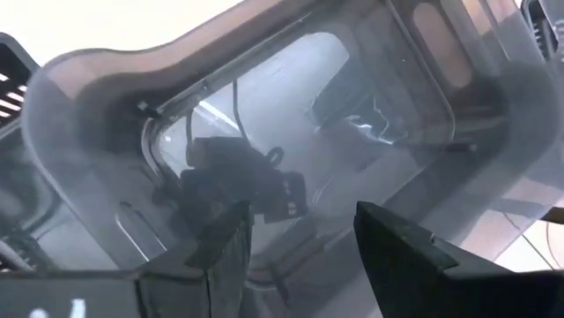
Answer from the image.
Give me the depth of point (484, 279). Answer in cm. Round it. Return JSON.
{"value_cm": 5}
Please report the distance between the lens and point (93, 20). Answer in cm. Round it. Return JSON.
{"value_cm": 19}
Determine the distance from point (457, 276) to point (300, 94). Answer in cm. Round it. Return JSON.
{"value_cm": 17}
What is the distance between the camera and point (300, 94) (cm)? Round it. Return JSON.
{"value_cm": 21}
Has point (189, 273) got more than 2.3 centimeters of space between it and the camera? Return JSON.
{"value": true}
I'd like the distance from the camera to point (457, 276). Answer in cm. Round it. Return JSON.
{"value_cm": 6}
